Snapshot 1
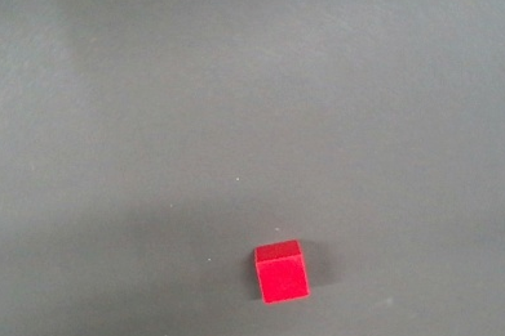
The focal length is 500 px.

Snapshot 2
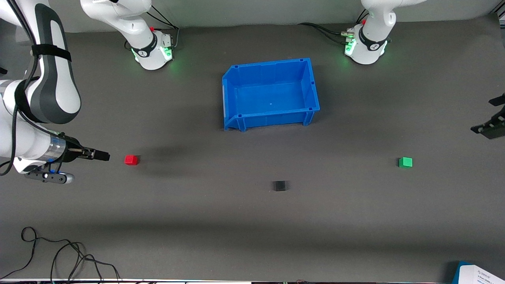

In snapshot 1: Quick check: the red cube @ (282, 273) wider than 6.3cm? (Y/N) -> N
